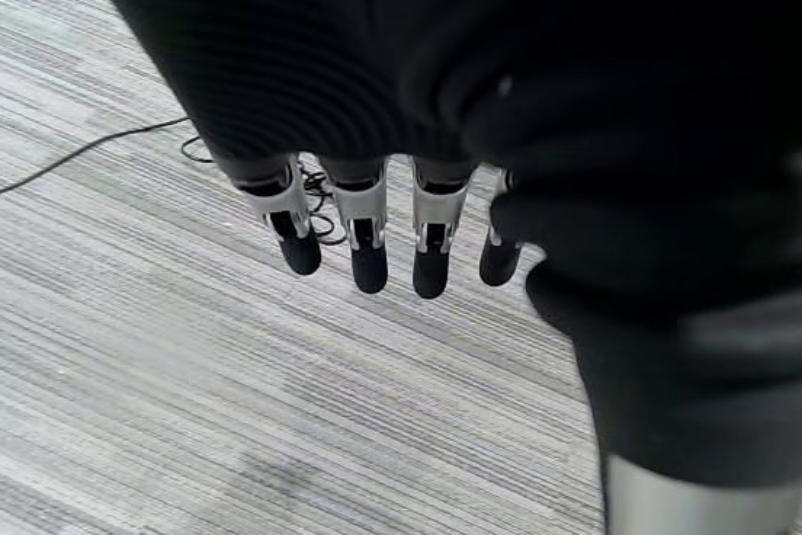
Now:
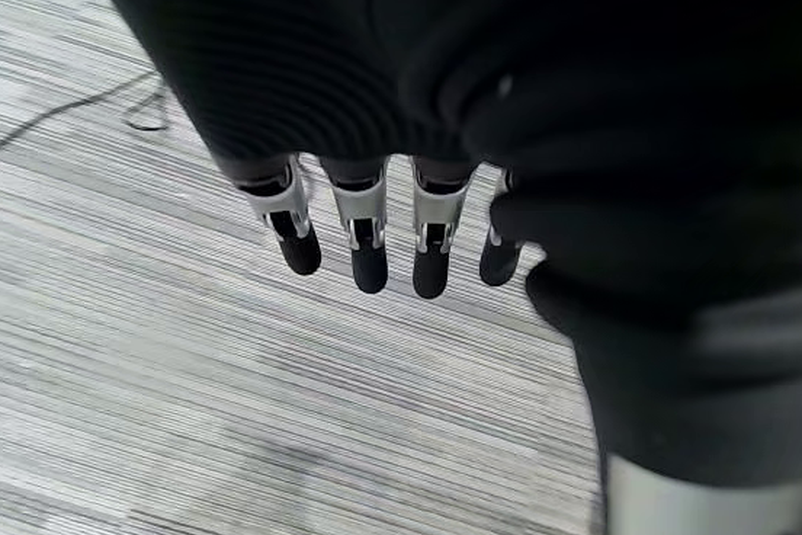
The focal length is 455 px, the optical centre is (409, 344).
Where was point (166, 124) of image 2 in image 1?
hidden
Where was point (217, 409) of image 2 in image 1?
[238, 433]
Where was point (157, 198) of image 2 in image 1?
[205, 225]
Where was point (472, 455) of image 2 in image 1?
[487, 507]
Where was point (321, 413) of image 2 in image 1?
[340, 448]
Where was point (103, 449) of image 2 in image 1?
[125, 463]
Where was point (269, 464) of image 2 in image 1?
[284, 495]
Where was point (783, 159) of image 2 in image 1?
on the gripper
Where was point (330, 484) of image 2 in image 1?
[341, 522]
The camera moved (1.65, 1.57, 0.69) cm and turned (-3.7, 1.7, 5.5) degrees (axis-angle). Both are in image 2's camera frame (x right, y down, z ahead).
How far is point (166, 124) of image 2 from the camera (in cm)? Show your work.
Same point in image 1: hidden, so can't triangulate
Depth by eye ~ 65.1 cm
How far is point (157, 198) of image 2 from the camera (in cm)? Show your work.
Same point in image 1: (205, 225)
Lens distortion: small
Without the rotation = (205, 225) rotated by (3.7, -1.7, -5.5) degrees = (172, 213)
Disparity in x = 172 - 157 = 15 px
Pixels from centre = 172 - 409 = -237 px
Depth = (focal length * move right - pixels from centre * move ahead) / disparity = (455 * 1.65 - (-237) * 0.69) / 15 = (750.75 - (-163.53)) / 15 = 914.28 / 15 = 61.0 cm
